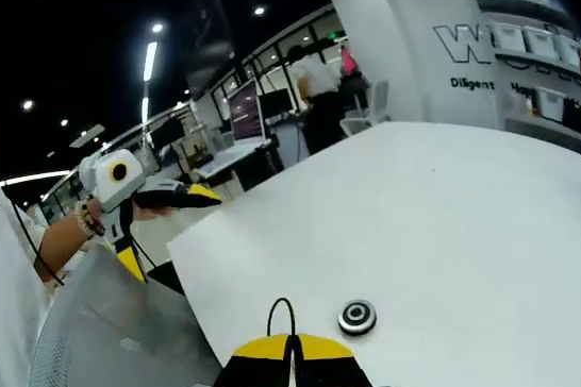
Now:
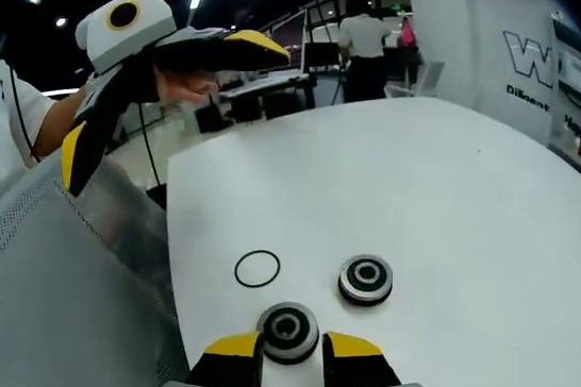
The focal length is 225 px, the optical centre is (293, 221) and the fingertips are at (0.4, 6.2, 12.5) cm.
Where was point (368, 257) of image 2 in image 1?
[356, 301]
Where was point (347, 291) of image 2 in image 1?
[344, 327]
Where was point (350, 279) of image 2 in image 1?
[345, 319]
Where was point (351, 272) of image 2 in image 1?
[345, 314]
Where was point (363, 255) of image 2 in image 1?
[351, 301]
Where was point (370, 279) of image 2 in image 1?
[359, 316]
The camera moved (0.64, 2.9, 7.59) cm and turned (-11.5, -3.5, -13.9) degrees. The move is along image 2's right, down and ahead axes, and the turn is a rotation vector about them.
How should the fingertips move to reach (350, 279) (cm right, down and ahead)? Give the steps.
In image 1: (345, 319)
Lens distortion: too large to triangulate
Depth ≈ 16.1 cm
Right of the camera ≈ 4.3 cm
Down from the camera ≈ 4.3 cm
Offset = (right, down, depth) − fingertips = (4.3, 4.3, 16.1) − (0.4, 6.2, 12.5) = (3.9, -1.9, 3.6) cm
Between the fingers? no
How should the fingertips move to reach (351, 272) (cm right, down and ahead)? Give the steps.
In image 1: (345, 314)
Lens distortion: too large to triangulate
Depth ≈ 16.6 cm
Right of the camera ≈ 4.5 cm
Down from the camera ≈ 3.9 cm
Offset = (right, down, depth) − fingertips = (4.5, 3.9, 16.6) − (0.4, 6.2, 12.5) = (4.1, -2.3, 4.1) cm
Between the fingers? no
